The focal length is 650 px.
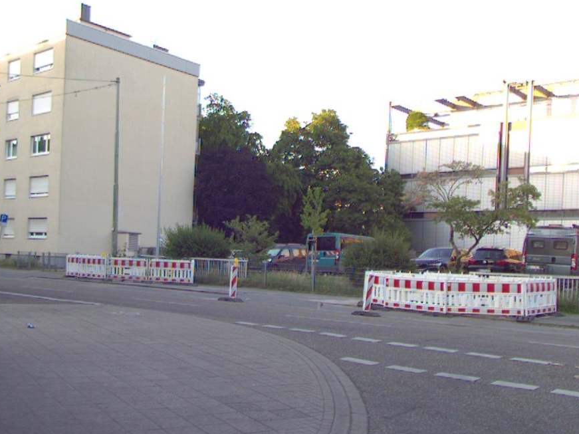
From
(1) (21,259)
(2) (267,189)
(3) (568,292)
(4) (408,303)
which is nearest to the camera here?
(4) (408,303)

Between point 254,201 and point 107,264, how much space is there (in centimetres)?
2255

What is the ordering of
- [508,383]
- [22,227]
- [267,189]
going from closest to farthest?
[508,383] → [22,227] → [267,189]

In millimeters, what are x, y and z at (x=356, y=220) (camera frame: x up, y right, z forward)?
(-414, 5759, 58911)

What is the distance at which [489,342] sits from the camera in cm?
1117

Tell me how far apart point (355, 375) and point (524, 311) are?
1287 cm

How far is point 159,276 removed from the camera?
30498 millimetres

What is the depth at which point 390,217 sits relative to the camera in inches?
2385

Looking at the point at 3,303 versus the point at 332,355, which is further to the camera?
the point at 3,303

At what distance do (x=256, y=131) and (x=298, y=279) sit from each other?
34366mm

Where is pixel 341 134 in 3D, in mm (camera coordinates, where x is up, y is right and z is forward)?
(7934, 5089, 67844)

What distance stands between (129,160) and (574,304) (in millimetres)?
33086

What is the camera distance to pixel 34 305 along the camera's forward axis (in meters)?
13.0

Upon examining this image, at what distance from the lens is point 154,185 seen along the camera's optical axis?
48815 mm

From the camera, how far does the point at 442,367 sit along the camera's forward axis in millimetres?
8467

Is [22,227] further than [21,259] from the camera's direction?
Yes

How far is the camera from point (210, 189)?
5054cm

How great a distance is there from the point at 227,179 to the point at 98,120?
11.4 m

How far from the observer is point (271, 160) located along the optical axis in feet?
189

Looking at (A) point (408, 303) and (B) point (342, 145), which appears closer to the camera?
(A) point (408, 303)

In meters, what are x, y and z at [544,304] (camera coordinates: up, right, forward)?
(-2.55, 7.61, 20.58)

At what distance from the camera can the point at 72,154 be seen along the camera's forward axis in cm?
4296

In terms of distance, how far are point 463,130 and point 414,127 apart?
17.2ft
